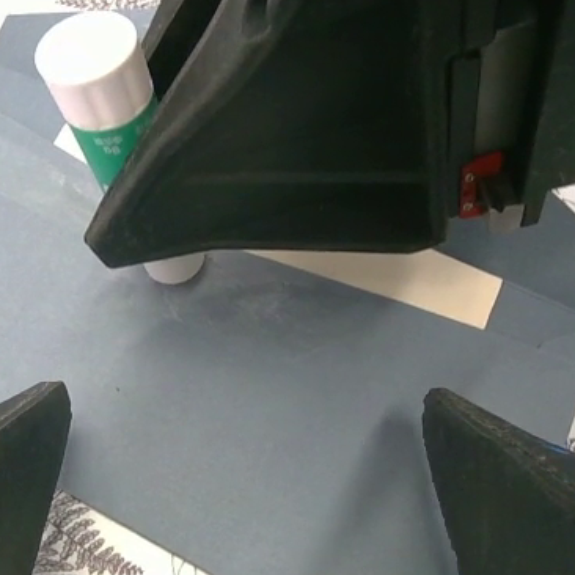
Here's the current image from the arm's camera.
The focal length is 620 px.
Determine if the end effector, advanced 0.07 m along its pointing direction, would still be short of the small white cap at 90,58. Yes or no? No
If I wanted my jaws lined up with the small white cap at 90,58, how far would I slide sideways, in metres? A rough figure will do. Left 0.03 m
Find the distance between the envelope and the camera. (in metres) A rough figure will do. 0.16 m
